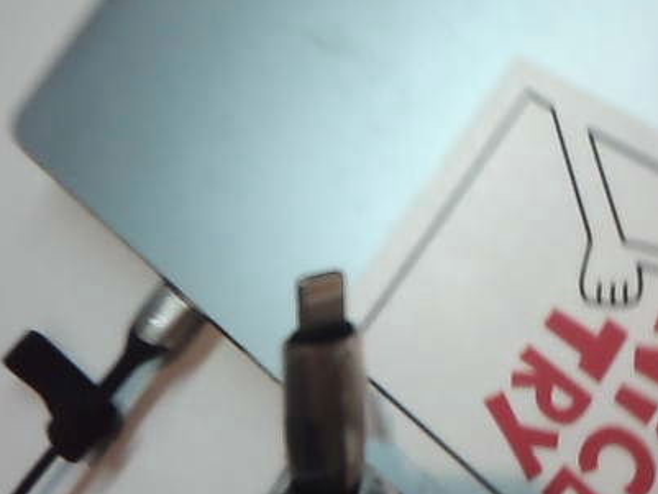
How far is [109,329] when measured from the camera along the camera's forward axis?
235 millimetres

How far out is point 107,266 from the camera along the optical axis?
242 mm

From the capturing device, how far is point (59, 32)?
0.914 ft

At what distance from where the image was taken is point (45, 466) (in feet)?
0.738

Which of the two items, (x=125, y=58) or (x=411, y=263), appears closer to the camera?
(x=411, y=263)

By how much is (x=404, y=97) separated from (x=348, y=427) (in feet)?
0.364

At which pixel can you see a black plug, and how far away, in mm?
(63, 389), 229 mm

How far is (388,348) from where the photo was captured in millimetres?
174

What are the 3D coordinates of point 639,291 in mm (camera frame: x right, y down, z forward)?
(66, 10, 153)

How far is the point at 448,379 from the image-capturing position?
0.166 metres

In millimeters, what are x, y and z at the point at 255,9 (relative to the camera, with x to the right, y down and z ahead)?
(-21, -69, 215)

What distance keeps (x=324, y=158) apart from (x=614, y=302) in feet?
0.266

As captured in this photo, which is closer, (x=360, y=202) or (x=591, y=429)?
(x=591, y=429)

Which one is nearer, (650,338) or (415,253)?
(650,338)

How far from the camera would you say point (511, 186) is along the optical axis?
0.559 ft

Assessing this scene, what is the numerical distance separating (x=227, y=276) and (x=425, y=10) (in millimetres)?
86

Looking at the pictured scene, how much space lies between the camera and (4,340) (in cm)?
25.1

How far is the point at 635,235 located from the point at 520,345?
0.035 meters
